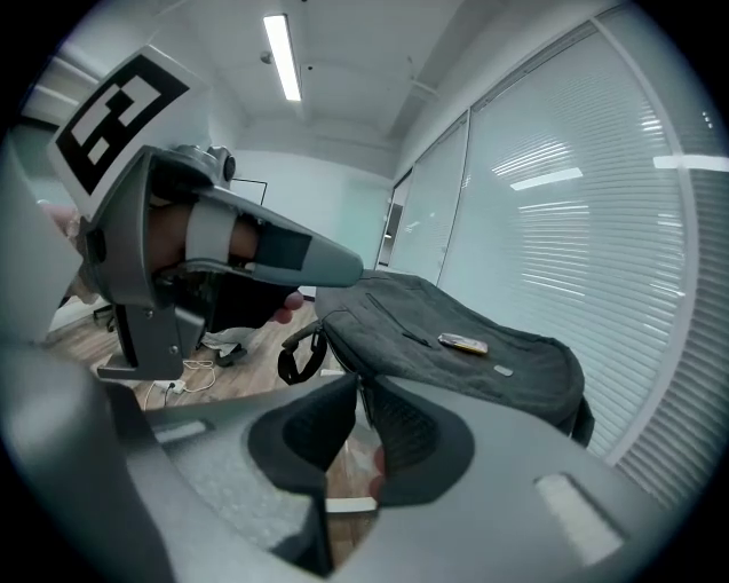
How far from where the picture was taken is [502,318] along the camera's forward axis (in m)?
0.58

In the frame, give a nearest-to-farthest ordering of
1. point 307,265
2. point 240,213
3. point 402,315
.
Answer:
point 240,213
point 307,265
point 402,315

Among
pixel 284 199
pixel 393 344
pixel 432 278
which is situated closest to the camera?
pixel 393 344

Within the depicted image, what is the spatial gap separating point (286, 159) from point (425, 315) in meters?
3.59

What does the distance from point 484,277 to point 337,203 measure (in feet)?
9.00

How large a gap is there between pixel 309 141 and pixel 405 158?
1.78 meters

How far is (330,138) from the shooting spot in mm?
2504

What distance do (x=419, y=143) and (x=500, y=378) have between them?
2.73 m

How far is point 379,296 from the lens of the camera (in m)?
0.32

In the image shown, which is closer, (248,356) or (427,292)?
(427,292)

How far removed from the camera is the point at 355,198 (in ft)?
9.20

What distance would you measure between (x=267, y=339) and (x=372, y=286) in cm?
160.8

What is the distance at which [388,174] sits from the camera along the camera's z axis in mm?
2781

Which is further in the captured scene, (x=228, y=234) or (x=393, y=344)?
(x=393, y=344)

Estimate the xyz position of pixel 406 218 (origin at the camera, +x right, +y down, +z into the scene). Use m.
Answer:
(0.498, -0.862, 1.902)

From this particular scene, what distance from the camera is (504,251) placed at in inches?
24.63

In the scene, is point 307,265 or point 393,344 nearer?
point 307,265

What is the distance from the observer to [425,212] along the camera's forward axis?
145.1 cm

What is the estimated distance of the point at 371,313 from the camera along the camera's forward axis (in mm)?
242

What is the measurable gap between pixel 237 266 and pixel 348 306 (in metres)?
0.17

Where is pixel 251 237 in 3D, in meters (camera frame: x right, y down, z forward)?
(-0.052, -0.025, 0.069)

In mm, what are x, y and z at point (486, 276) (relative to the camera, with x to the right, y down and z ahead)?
(574, -69, 707)

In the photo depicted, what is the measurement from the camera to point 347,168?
267.8 cm
